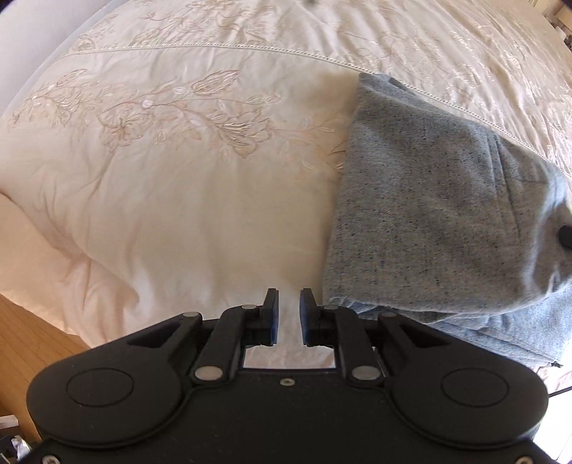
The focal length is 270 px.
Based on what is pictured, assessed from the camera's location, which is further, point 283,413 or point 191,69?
point 191,69

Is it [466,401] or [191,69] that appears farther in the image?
[191,69]

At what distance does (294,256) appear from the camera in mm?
178

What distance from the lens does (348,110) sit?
0.737 feet

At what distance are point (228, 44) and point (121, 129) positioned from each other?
15.9 cm

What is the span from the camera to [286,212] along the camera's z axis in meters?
0.188

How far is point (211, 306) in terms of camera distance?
0.165 meters

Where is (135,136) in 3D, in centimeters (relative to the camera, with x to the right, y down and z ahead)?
(-13.9, -8.8, 20.2)

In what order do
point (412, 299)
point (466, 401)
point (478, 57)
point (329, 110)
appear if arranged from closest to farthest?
point (466, 401)
point (412, 299)
point (329, 110)
point (478, 57)

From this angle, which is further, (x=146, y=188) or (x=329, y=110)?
(x=329, y=110)

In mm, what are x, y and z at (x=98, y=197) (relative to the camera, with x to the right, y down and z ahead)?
(-161, -31, 184)

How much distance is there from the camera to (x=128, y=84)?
230 mm

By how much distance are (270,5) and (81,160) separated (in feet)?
1.083

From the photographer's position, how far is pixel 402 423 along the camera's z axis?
0.042m

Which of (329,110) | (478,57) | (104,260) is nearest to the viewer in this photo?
(104,260)

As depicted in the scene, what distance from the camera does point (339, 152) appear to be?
207 millimetres

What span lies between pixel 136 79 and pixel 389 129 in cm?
27.3

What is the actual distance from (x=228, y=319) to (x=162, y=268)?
4.10 inches

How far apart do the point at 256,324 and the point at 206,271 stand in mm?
85

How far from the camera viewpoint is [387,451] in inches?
1.39

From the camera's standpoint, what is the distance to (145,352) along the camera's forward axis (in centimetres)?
6.1

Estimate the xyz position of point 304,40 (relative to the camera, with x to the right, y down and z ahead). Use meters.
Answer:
(0.019, -0.229, 0.257)

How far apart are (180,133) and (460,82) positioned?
0.345 meters
